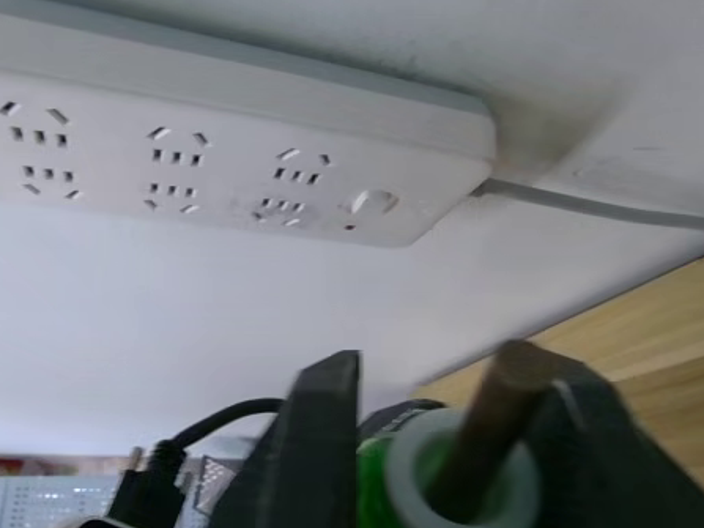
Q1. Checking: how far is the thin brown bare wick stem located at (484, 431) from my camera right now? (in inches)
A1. around 2.9 in

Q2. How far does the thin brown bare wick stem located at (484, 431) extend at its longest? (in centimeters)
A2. around 2.5 cm

